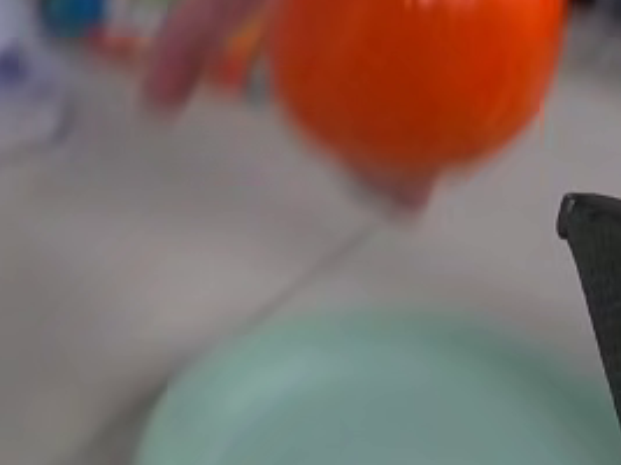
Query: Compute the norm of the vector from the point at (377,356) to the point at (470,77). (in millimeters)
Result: 223 millimeters
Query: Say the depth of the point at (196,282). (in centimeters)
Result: 42.1 centimeters
